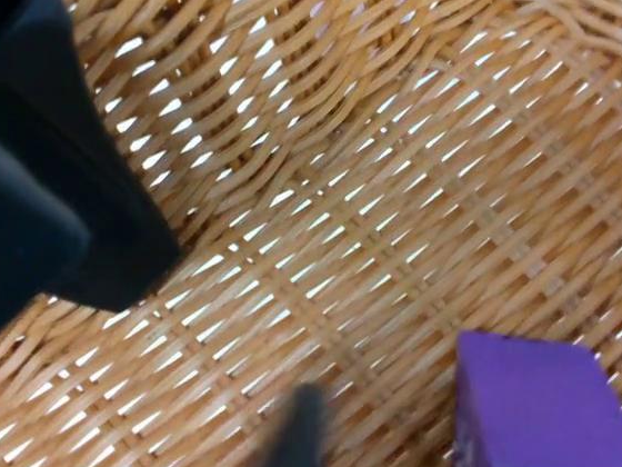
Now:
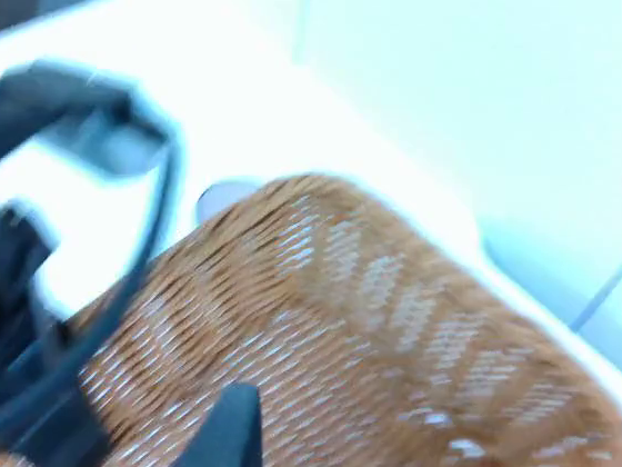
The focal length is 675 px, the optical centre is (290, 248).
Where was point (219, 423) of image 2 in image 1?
on the gripper
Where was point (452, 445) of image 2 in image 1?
out of view
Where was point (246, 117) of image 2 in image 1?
out of view
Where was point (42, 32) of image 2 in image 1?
out of view
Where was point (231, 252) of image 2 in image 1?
out of view
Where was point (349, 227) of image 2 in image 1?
out of view
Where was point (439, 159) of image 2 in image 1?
out of view
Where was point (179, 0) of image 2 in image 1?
out of view
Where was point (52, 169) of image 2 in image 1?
out of view
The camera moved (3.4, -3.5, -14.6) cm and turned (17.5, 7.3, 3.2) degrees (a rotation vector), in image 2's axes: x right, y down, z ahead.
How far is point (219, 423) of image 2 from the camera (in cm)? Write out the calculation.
Match in image 1: it moves with the camera, so can't triangulate
Depth ≈ 9.7 cm
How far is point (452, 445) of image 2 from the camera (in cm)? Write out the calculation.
Match in image 1: out of view, so can't triangulate
Depth ≈ 50.6 cm
